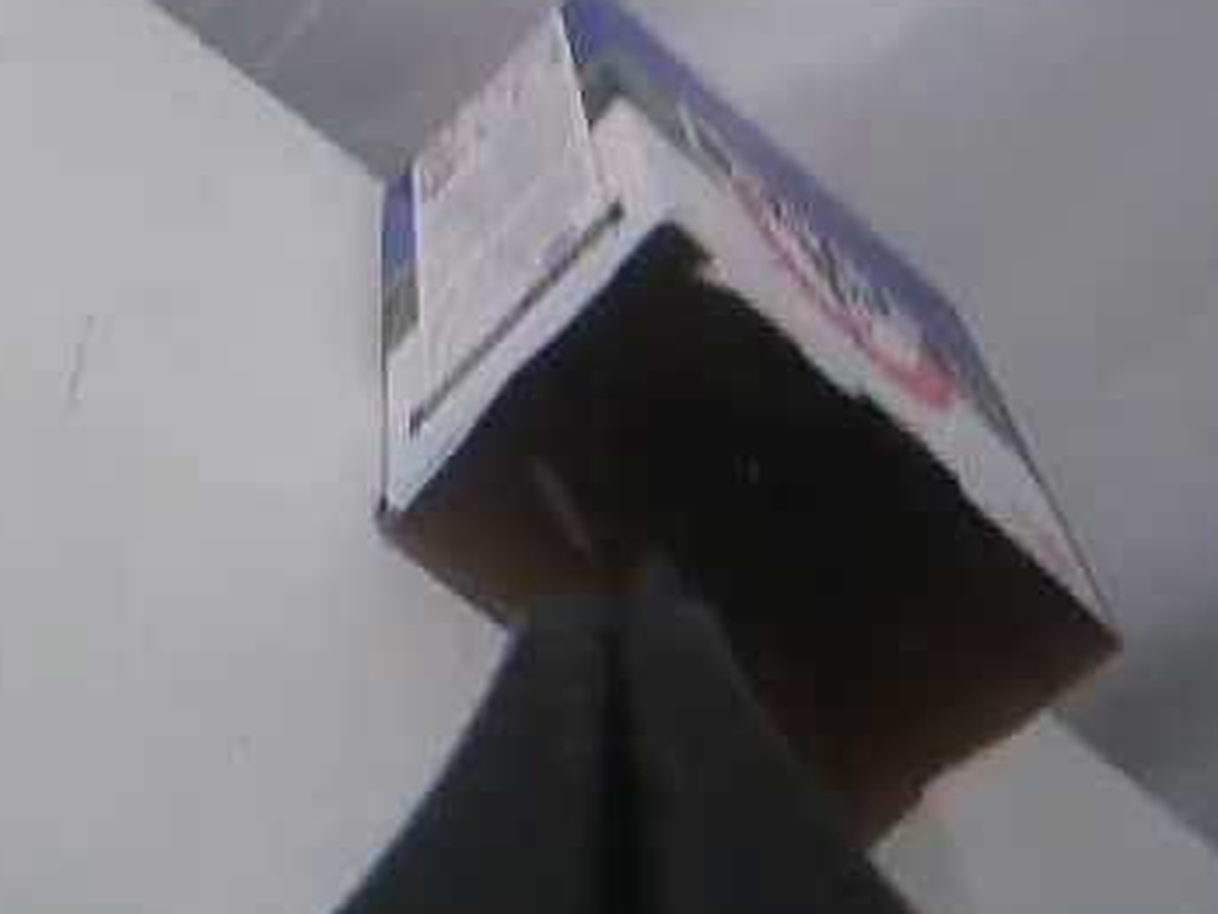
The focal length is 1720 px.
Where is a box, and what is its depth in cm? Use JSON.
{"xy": [701, 411], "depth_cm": 54.2}
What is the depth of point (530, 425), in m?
0.537
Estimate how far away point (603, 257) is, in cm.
51.8
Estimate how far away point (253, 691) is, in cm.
45.6
